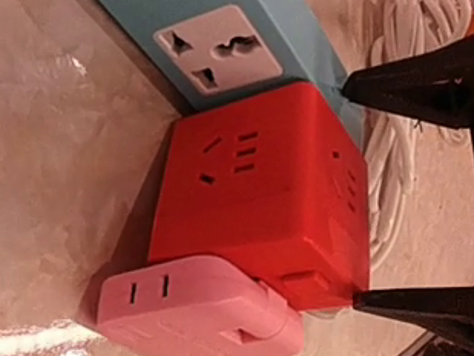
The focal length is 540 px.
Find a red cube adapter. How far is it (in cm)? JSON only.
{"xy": [264, 191], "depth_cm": 16.1}
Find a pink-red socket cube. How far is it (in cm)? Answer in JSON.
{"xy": [186, 313], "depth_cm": 15.6}
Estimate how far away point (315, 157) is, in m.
0.16
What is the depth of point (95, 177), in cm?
18.3
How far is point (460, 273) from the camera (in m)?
0.54
